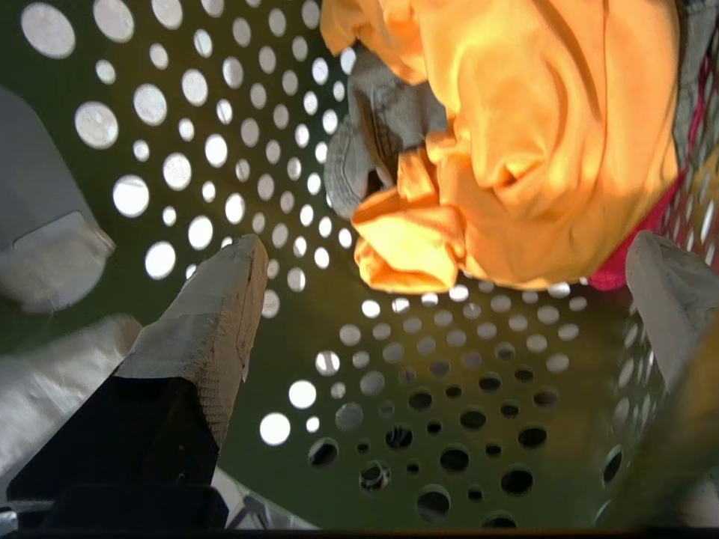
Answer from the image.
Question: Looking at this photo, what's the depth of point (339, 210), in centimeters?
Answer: Around 40.3 cm.

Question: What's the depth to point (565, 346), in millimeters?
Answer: Looks like 344 mm.

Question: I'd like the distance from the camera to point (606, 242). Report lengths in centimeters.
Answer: It's 29.0 cm away.

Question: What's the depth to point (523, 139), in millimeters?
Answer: About 267 mm from the camera.

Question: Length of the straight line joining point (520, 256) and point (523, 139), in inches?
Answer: Best guess: 3.4 in.

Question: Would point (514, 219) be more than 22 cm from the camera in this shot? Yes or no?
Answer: Yes.

